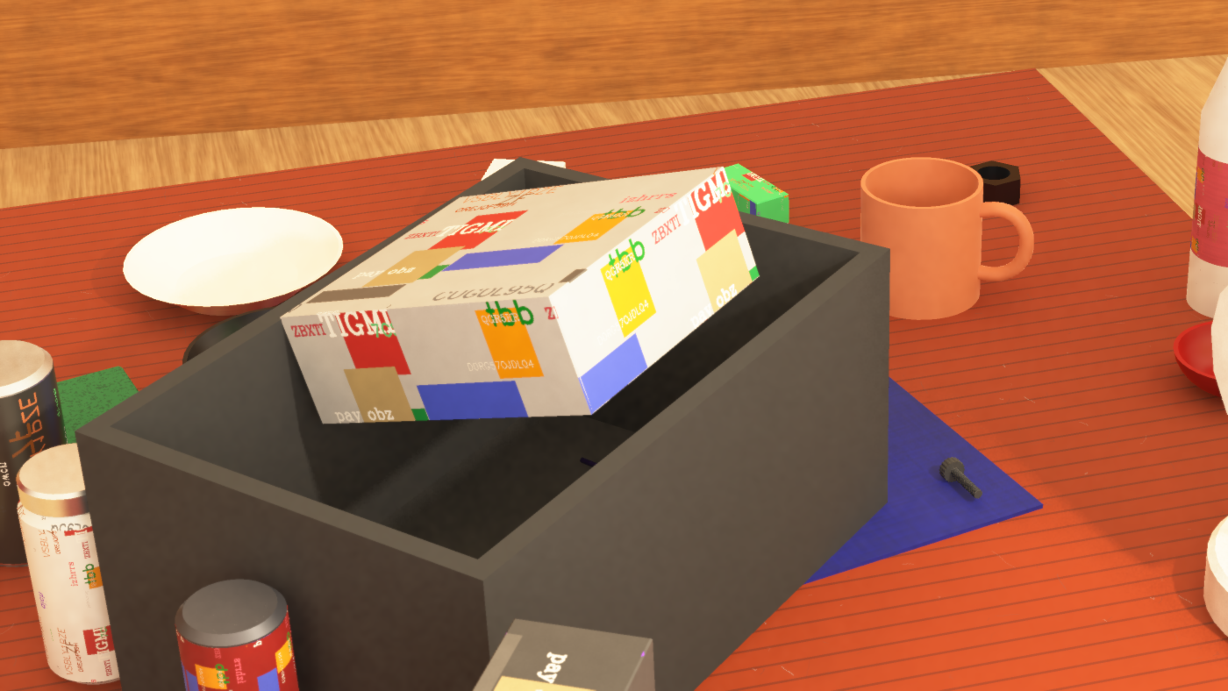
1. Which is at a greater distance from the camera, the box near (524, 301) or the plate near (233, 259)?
The plate is farther.
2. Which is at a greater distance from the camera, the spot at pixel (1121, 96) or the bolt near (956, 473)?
The spot at pixel (1121, 96) is farther.
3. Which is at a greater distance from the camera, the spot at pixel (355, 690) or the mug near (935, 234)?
The mug near (935, 234) is farther.
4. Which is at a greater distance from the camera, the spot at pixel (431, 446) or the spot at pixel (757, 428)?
The spot at pixel (431, 446) is farther.
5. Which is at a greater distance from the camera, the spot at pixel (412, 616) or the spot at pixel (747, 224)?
The spot at pixel (747, 224) is farther.
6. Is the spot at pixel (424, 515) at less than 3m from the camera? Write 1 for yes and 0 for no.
1
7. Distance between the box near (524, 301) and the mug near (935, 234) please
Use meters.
Approximately 0.49m.
